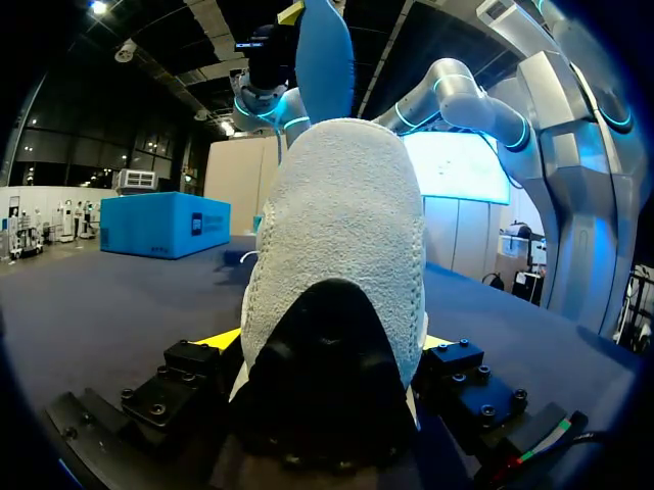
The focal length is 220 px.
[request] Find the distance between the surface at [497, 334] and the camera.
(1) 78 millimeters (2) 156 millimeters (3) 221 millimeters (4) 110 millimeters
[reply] 2
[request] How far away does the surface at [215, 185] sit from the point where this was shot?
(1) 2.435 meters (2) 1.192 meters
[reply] 1
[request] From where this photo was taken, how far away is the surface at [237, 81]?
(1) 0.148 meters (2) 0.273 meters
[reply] 2
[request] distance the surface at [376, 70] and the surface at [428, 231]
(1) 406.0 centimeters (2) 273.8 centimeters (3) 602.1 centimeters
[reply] 1
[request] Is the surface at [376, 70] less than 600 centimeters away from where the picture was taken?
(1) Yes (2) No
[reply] 1
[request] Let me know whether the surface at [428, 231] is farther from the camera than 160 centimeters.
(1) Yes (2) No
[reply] 1
